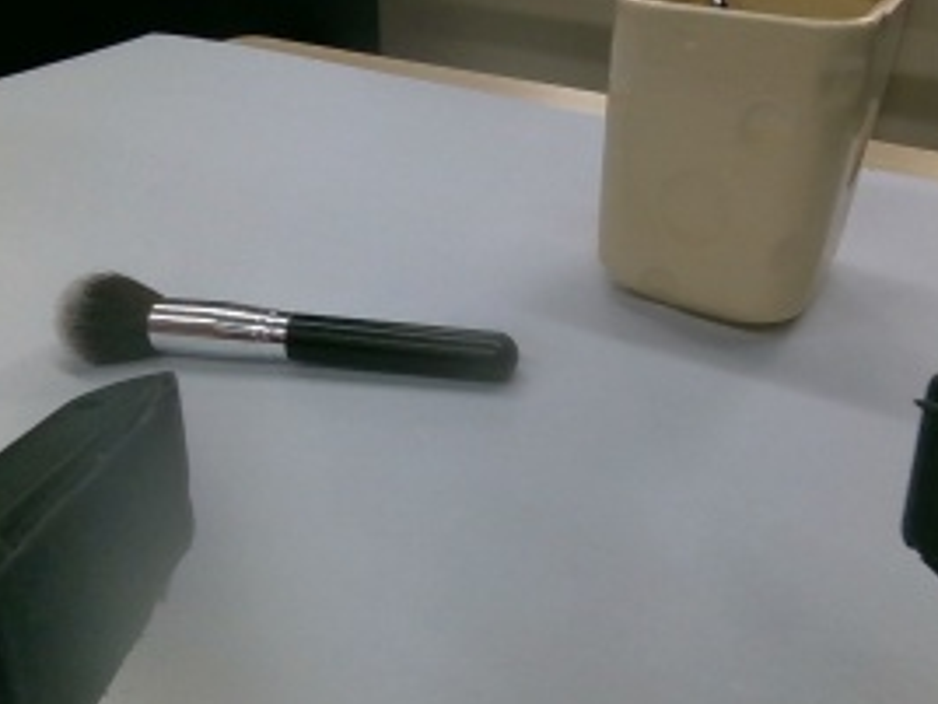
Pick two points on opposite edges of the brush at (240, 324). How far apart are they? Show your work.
True size ≈ 15.6 cm
Edges: (60, 316), (508, 337)
Apparent size = √((508 - 60)² + (337 - 316)²) = 448 px
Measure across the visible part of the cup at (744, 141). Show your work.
True size ≈ 8.3 cm
Edges: (606, 126), (860, 155)
Apparent size = √((860 - 606)² + (155 - 126)²) = 256 px
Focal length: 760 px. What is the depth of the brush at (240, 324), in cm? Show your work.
Depth = focal length · true size / apparent size = 760 · 15.6 / 448 = 26.5 cm
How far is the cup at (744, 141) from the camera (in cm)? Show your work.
Depth = focal length · true size / apparent size = 760 · 8.3 / 256 = 24.6 cm
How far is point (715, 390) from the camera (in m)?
0.25
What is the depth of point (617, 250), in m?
0.29
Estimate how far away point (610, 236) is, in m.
0.29
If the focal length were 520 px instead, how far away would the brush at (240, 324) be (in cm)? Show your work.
Depth = focal length · true size / apparent size = 520 · 15.6 / 448 = 18.1 cm
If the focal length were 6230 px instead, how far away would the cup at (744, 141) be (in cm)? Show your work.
Depth = focal length · true size / apparent size = 6230 · 8.3 / 256 = 202.0 cm
